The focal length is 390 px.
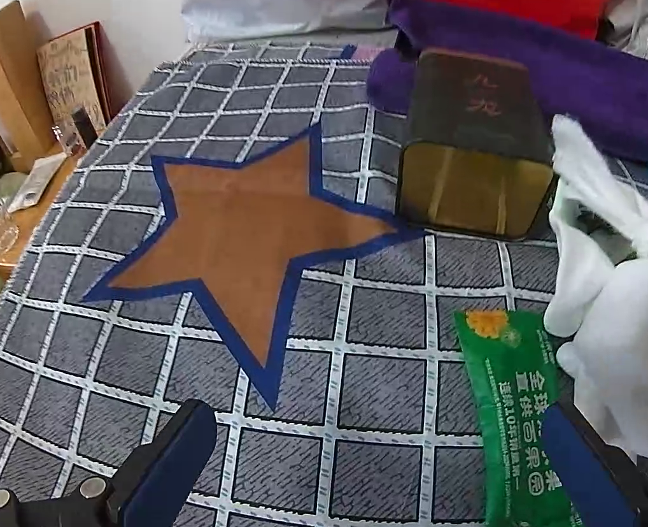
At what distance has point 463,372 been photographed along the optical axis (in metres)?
0.167

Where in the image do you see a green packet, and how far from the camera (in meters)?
[521,436], 0.142 meters

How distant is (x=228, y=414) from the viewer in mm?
166

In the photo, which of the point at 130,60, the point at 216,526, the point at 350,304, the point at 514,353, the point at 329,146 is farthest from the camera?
the point at 130,60

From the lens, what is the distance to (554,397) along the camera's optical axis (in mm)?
152

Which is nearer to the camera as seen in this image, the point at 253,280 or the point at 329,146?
the point at 253,280

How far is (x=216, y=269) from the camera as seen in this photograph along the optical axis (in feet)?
0.695

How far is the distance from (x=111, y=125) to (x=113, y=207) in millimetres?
118

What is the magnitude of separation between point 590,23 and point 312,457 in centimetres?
53.1

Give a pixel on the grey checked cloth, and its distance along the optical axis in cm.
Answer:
(323,423), 16.1 cm

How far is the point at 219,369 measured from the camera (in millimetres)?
178

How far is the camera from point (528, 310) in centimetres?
18.3

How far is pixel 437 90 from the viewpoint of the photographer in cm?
20.1

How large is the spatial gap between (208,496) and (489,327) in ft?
0.497

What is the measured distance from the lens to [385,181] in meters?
0.240

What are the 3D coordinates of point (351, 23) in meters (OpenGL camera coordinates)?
(0.020, 0.263, -0.372)

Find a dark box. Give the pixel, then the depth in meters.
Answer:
(476, 149), 0.170 meters

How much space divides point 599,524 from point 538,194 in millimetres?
164

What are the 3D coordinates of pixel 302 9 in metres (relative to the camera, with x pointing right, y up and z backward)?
(-0.032, 0.267, -0.350)

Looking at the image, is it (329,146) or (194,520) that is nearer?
(194,520)
